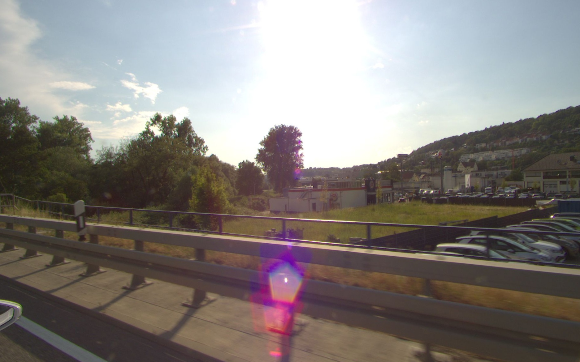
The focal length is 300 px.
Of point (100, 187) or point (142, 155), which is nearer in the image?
point (100, 187)

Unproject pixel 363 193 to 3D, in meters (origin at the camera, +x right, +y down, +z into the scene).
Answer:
(15.23, 2.56, 62.95)

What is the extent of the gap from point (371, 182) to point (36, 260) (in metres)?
62.9

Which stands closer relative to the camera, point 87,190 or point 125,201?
point 87,190

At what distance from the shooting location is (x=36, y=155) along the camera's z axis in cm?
4987

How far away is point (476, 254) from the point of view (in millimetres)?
13920

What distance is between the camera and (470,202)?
194 feet

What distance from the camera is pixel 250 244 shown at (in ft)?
47.9

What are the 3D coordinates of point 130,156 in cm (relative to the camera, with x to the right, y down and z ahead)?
(-3840, -560, 7343)

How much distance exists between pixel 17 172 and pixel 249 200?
38.7 meters

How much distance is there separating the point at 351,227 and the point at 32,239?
69.7 ft

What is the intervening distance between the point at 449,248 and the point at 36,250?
14629 millimetres

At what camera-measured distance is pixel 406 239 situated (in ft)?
49.7

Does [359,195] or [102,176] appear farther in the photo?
[102,176]

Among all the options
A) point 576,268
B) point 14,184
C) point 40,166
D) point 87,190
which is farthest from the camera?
point 87,190

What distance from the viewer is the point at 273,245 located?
49.9 ft

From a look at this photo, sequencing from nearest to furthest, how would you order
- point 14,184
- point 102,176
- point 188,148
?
point 14,184 → point 102,176 → point 188,148

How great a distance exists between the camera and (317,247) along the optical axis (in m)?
19.7

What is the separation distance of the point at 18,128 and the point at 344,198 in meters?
55.9

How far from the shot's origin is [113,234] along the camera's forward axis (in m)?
4.71

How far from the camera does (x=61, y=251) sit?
5153 mm

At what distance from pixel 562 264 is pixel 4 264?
20.8 metres

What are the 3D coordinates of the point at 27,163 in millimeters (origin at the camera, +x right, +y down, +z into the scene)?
(-42537, -2672, 49450)
